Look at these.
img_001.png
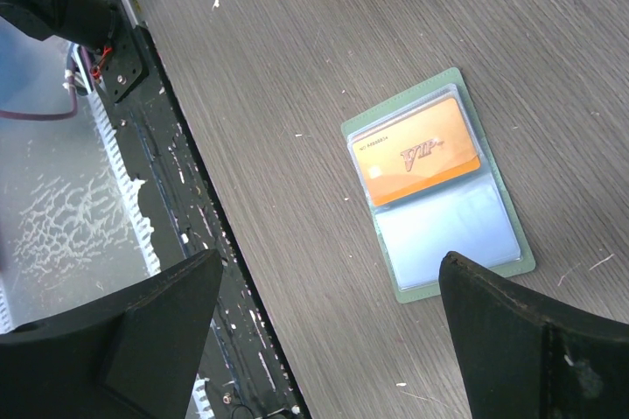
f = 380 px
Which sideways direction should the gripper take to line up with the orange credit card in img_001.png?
right
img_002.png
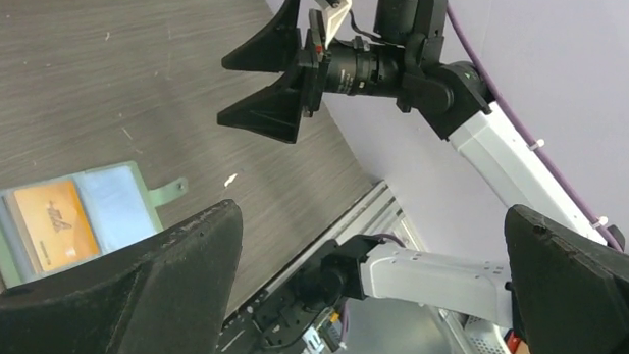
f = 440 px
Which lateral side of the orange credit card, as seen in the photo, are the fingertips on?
right
